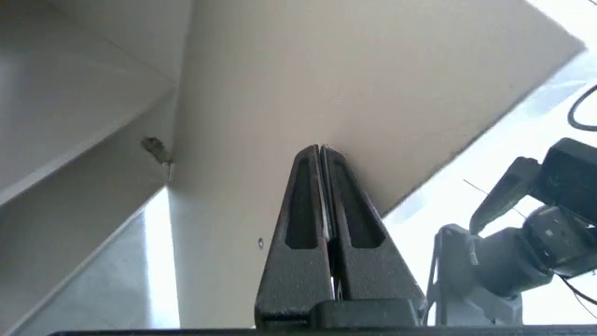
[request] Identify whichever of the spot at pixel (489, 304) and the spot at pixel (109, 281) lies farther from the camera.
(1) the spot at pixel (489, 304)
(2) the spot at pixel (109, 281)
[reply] 2
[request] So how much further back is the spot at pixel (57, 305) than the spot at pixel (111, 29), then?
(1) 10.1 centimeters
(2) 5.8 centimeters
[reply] 1
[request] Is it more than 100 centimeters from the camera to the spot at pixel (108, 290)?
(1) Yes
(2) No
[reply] 2
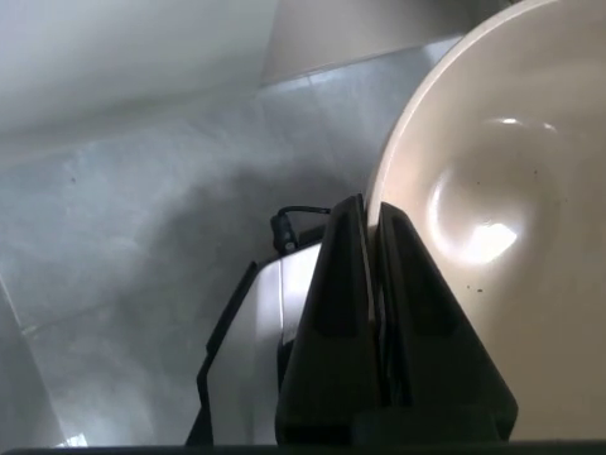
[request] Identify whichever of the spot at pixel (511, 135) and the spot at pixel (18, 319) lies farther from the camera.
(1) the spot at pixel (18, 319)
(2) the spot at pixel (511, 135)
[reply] 1
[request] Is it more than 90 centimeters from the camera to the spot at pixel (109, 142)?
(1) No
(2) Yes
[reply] 1
